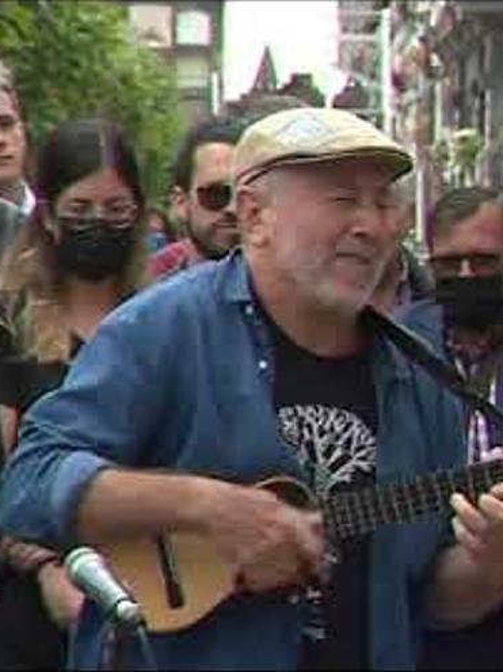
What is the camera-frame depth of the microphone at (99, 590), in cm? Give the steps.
Opposite edges: (74, 548), (132, 625)
Real span parallel to the image plane ≈ 14.3 cm
Apparent span = √((132 - 74)² + (625 - 548)²) = 96 px
Focal length ≈ 2570 px
Depth = focal length · real span / apparent span = 2570 · 14.3 / 96 = 382.8 cm
